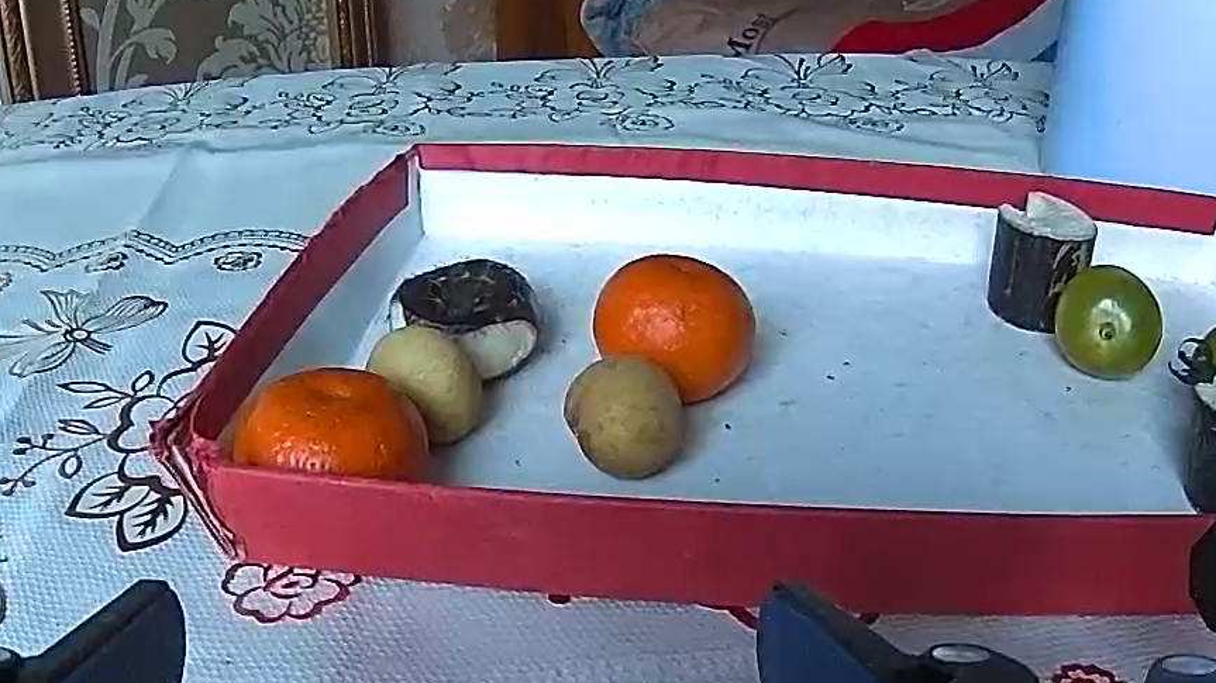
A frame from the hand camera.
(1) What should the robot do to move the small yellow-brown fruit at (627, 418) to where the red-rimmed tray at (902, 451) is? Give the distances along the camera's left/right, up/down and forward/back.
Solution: Right: 8 centimetres; down: 1 centimetre; forward: 2 centimetres.
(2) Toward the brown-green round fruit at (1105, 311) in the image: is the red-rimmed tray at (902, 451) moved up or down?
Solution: Up.
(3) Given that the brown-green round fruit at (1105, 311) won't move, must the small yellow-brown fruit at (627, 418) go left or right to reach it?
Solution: Right.
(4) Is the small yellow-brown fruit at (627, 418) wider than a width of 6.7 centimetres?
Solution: No.
